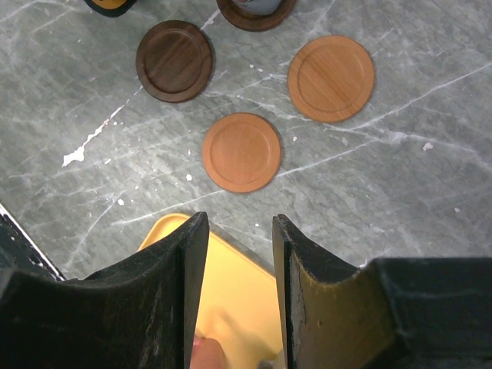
The brown coaster at (330, 80) width?
about 0.089 meters
Which object lies further away from the lens, the brown coaster at (330, 80) or the yellow tray?
the yellow tray
